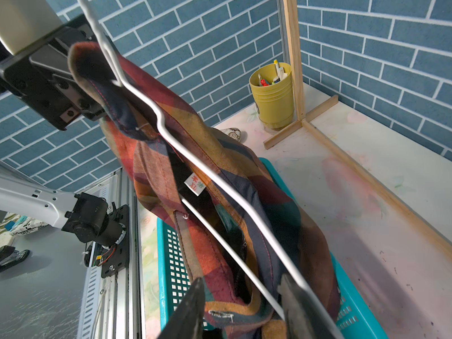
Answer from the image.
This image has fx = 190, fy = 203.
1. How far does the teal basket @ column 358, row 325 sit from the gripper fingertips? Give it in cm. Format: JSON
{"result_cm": 23.1}
